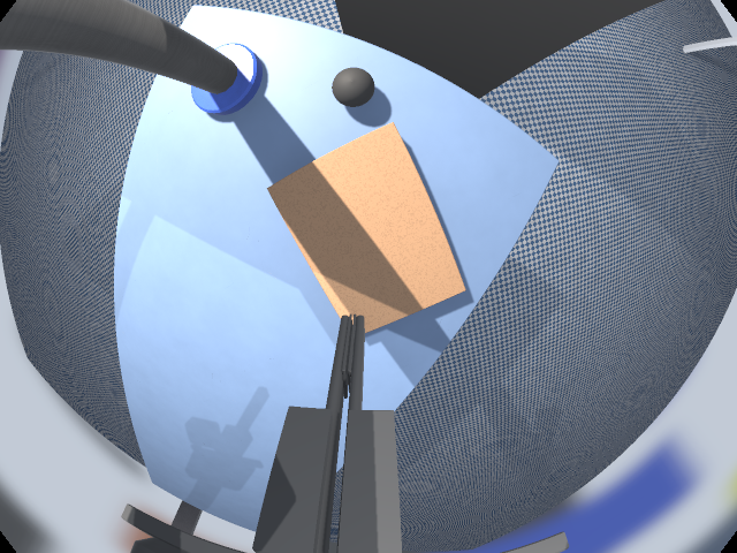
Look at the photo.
| end effector tip to the ball seen at column 352, row 86 distance | 21.4 cm |
| gripper tip distance to the box seen at column 370, row 229 | 14.7 cm |
| the point at column 430, row 195 separation from fingertips | 20.0 cm |
